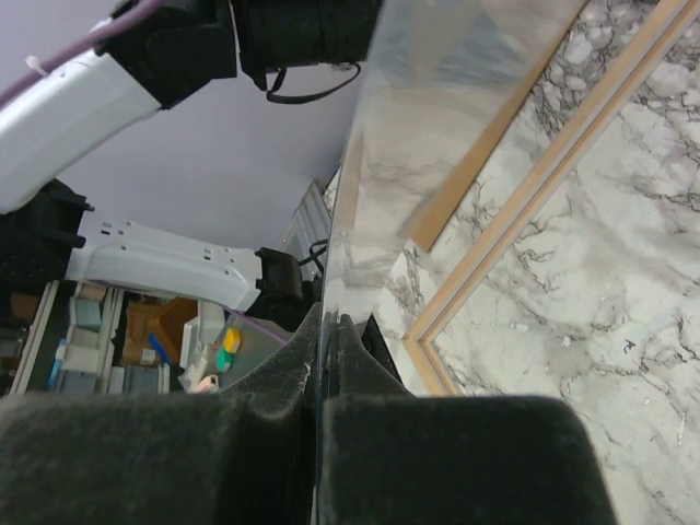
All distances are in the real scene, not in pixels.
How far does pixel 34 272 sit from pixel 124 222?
0.094m

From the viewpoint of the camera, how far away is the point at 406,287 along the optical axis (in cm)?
51.6

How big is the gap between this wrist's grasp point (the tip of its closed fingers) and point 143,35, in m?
0.250

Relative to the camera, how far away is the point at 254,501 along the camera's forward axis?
1.83 inches

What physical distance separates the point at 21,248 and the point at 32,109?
137 mm

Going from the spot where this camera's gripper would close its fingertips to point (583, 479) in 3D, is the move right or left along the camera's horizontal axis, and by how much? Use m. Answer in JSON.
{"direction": "right", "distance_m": 0.022}

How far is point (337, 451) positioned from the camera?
0.104 feet

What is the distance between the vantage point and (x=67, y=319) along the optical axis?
100.03 inches

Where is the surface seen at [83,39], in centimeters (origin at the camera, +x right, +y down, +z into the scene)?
(-18.5, -15.5, 29.0)

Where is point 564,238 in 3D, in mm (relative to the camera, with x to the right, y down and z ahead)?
(178, -22, 358)

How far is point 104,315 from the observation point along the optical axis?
8.723 ft

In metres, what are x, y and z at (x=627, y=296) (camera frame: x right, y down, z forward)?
(0.198, 0.023, 0.307)

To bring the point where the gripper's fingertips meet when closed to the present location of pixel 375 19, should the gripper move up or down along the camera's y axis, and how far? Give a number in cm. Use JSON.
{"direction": "up", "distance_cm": 19.9}

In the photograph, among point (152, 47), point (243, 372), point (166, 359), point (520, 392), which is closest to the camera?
point (152, 47)

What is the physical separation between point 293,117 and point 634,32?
0.491m

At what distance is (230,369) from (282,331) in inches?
11.59

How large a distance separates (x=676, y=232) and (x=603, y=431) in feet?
0.484

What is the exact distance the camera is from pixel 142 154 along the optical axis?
683 mm

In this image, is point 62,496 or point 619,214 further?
point 619,214

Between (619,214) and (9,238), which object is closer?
(619,214)

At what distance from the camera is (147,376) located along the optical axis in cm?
234.6

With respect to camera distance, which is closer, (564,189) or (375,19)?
(375,19)

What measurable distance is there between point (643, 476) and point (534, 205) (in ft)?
0.742

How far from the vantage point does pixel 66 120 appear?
31.3 cm

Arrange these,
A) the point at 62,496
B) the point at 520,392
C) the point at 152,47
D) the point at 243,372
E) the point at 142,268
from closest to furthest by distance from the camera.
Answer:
the point at 62,496
the point at 152,47
the point at 520,392
the point at 142,268
the point at 243,372

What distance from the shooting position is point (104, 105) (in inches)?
12.17

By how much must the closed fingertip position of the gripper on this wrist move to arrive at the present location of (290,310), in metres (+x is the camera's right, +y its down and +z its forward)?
(-0.073, 0.036, 0.390)
